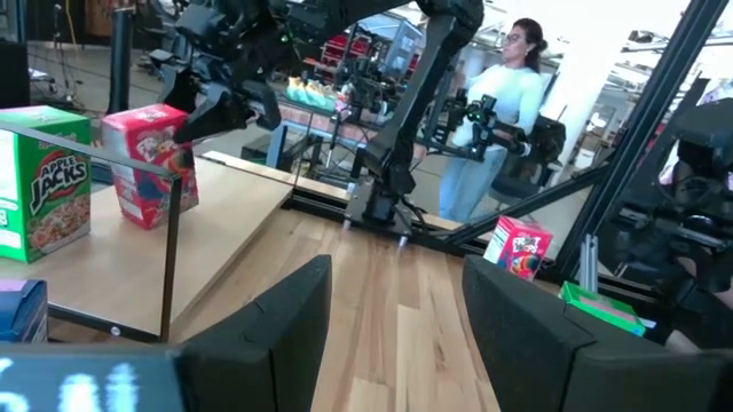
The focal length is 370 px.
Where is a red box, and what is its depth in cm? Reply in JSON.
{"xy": [520, 239], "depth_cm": 55.1}
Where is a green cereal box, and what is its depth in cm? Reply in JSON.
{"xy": [44, 171], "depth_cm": 30.7}
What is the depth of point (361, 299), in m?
0.49
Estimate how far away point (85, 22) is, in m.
4.01
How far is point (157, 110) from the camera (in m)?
0.40
